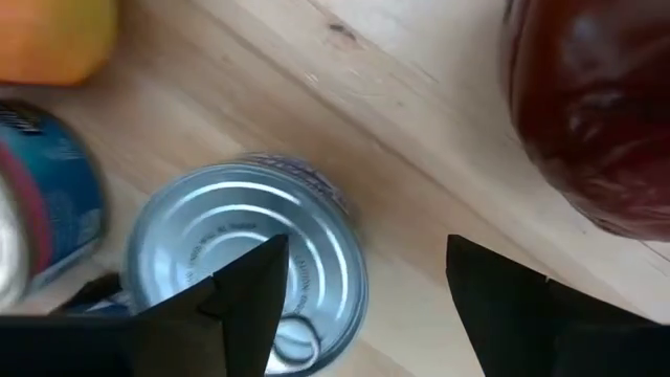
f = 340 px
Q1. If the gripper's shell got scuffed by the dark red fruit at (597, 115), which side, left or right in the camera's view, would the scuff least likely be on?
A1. Left.

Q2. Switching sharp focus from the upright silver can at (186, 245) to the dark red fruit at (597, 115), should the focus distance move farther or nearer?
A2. Nearer.

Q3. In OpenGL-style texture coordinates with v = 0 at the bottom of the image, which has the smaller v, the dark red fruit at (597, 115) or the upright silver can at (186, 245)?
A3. The upright silver can.

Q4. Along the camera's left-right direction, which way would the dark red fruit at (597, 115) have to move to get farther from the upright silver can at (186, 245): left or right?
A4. Right.

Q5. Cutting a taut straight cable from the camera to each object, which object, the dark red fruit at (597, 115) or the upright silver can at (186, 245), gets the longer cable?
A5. The upright silver can.

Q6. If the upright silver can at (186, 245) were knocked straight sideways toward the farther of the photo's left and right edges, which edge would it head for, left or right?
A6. Right.

